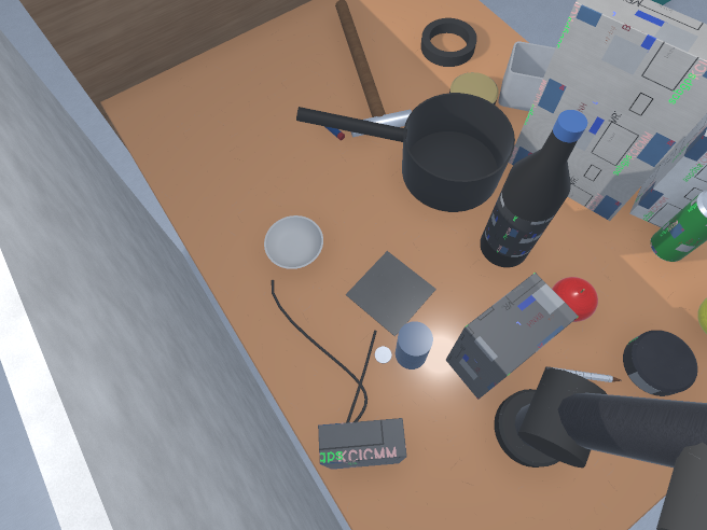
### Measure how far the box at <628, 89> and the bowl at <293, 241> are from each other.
0.507 m.

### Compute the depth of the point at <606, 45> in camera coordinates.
0.578 m.

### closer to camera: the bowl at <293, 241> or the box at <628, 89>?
The box.

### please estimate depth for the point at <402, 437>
0.523 m.

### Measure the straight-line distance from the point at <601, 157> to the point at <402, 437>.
0.489 m.

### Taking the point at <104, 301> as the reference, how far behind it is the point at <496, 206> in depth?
0.247 m.

